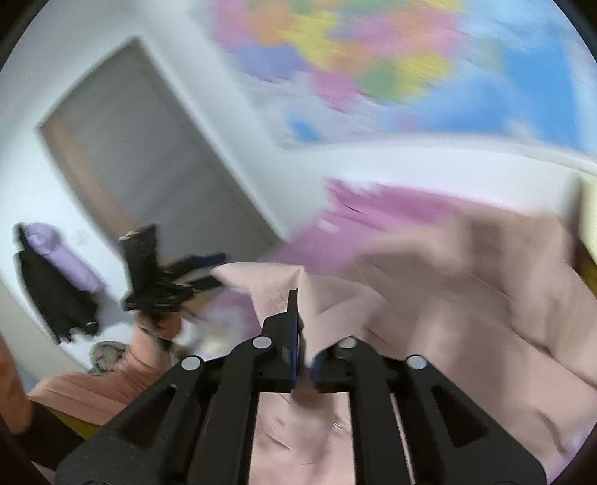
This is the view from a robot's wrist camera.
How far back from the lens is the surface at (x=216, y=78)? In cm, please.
70.2
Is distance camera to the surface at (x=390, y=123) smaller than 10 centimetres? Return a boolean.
False
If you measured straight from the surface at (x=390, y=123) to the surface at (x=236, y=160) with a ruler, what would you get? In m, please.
1.180
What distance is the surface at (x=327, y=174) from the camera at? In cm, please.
62.6
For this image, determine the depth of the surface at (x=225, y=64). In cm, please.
56.5
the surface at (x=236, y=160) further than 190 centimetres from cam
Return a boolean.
False
